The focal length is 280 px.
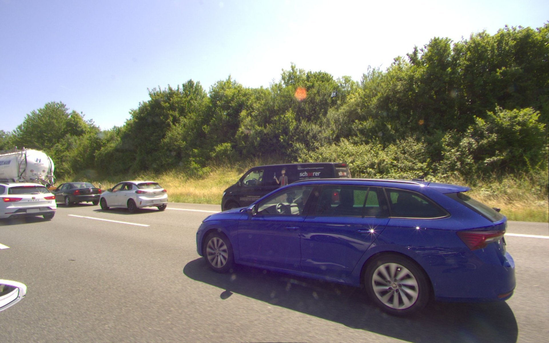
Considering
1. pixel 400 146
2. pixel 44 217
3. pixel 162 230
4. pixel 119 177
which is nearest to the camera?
pixel 162 230

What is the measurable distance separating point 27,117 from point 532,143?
7577cm

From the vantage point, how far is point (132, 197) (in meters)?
12.9

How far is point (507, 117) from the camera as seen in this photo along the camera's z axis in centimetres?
1508

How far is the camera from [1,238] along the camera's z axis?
7.34 meters

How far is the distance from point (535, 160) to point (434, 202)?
15.9 metres

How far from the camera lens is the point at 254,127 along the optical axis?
91.6 feet

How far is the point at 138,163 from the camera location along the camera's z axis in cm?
3262

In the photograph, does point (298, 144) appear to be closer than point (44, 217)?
No

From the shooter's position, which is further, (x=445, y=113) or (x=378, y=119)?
(x=378, y=119)

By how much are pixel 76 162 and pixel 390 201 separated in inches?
2088

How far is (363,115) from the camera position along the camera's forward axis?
901 inches

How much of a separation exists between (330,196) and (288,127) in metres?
20.9

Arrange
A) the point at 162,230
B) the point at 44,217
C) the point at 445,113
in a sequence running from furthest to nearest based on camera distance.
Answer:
the point at 445,113 > the point at 44,217 > the point at 162,230

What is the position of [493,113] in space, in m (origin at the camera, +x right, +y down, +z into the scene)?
(14.18, -3.92, 18.16)

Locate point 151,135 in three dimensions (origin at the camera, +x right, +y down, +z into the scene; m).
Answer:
(-14.65, -4.67, 33.29)

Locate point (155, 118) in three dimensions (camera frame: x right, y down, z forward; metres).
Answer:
(-13.99, -6.55, 32.79)

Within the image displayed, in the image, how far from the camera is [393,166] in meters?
17.1

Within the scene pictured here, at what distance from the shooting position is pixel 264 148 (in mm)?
26009

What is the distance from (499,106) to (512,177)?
7445 millimetres

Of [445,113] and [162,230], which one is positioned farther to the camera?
[445,113]

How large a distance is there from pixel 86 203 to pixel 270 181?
14874mm

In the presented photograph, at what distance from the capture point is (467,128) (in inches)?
743
